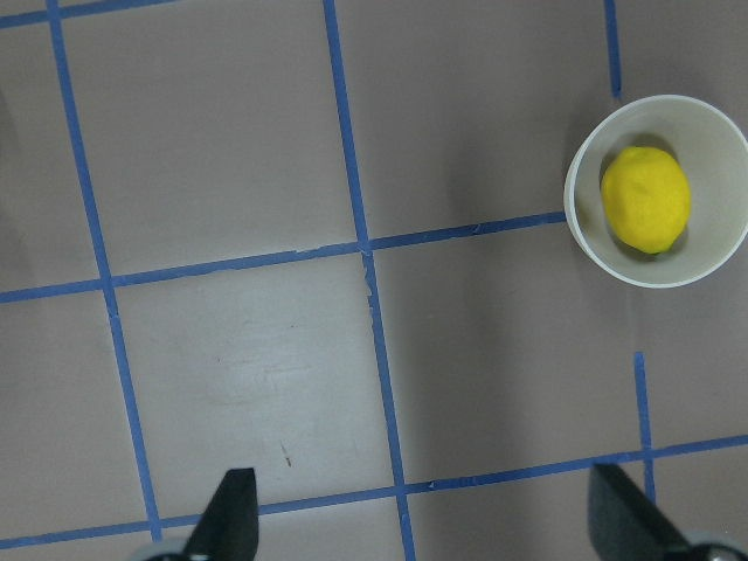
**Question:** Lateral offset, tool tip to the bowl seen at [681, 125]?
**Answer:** 24.0 cm right

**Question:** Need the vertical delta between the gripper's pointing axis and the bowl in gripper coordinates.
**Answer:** 15.5 cm up

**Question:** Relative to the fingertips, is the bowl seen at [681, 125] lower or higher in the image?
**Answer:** higher

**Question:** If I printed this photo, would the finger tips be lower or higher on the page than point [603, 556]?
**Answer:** higher

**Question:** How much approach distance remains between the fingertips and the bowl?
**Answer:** ~31.4 cm

